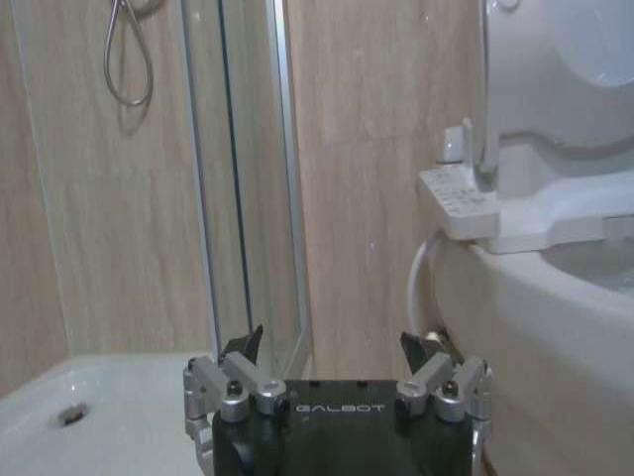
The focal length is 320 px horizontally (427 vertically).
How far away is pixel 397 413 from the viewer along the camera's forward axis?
0.415 ft

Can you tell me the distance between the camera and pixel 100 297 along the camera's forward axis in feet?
3.537

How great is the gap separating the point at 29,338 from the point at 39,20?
0.780m

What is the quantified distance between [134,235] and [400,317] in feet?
2.845

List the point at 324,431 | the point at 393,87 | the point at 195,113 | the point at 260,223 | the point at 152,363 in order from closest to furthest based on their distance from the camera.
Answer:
the point at 324,431 → the point at 195,113 → the point at 260,223 → the point at 393,87 → the point at 152,363

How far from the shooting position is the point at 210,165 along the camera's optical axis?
527 mm

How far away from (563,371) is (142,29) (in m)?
1.190

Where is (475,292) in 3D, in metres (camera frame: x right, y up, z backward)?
(0.274, -0.065, -0.555)

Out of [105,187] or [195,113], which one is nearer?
[195,113]

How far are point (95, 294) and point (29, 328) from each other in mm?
239

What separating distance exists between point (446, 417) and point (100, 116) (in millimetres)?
1230

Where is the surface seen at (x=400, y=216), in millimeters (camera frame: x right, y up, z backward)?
(235, 54, -918)

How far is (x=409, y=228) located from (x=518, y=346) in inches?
19.57

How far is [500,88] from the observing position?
0.531m

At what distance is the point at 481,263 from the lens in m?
0.532

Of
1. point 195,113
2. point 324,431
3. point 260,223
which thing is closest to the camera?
point 324,431

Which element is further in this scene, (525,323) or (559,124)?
(559,124)

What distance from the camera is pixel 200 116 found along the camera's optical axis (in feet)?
1.682

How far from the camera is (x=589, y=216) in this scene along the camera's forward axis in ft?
1.682

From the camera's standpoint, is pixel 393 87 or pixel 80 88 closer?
pixel 393 87

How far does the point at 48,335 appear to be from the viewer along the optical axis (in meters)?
1.106

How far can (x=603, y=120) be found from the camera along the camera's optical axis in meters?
0.513

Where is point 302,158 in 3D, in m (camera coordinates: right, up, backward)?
(-0.047, 0.187, -0.961)
